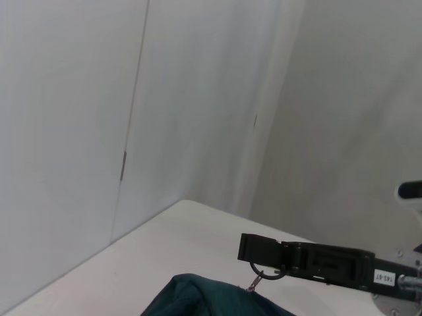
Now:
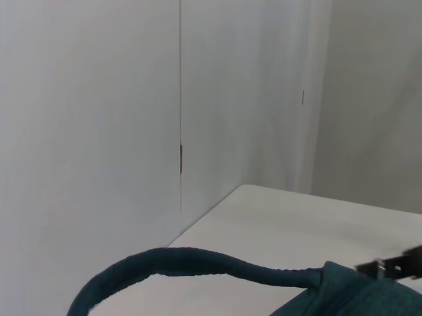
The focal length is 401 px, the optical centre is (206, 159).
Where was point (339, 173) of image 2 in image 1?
[276, 199]
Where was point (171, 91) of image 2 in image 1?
[124, 97]
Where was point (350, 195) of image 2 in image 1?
[283, 222]
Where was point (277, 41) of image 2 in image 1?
[239, 63]
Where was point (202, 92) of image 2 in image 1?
[156, 102]
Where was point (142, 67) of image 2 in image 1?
[96, 67]
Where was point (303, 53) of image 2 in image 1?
[261, 79]
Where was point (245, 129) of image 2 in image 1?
[194, 145]
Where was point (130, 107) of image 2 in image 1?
[76, 107]
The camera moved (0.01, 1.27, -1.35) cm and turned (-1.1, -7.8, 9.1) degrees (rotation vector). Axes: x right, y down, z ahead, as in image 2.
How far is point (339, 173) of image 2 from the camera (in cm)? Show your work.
Same point in image 1: (276, 199)
Lens distortion: small
With the camera's turn undone = (276, 199) rotated by (1.1, 7.8, -9.1) degrees = (339, 176)
Shift in y = 176 - 173 = 3 px, too small to triangulate
Estimated depth ≈ 162.7 cm
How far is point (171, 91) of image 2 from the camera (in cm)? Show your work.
Same point in image 1: (124, 97)
Lens distortion: small
With the camera's turn undone = (124, 97) rotated by (1.1, 7.8, -9.1) degrees = (170, 100)
Shift in y = 100 - 91 = 9 px, too small to triangulate
Estimated depth ≈ 52.8 cm
